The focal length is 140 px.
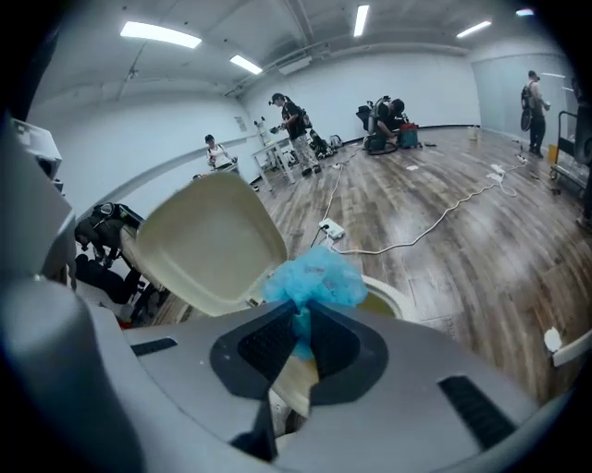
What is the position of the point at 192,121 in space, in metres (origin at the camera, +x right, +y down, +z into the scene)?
(-2.473, -2.625, 2.260)

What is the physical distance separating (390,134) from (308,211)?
2.260 metres

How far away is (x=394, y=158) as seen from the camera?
1.682 meters

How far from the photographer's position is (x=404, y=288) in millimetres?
501

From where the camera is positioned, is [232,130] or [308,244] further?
[232,130]

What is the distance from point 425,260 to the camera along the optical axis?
1.759 feet

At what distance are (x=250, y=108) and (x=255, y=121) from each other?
538 mm

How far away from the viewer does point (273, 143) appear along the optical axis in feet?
6.559

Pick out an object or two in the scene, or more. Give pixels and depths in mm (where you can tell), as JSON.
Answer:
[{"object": "raised lid", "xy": [208, 245]}, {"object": "blue trash", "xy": [314, 278]}, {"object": "power strip", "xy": [330, 228], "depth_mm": 942}]

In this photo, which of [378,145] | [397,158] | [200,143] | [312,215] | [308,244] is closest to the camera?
[308,244]

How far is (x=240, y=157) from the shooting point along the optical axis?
3891 millimetres

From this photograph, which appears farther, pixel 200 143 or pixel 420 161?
pixel 200 143

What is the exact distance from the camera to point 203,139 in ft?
8.513

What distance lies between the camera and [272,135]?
450.4cm

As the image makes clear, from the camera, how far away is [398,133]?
1.879m

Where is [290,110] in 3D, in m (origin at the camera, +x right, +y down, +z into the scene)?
(-0.123, -1.988, 1.819)

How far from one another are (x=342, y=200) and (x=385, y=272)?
33.02 inches

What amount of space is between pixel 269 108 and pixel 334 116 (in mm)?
2239
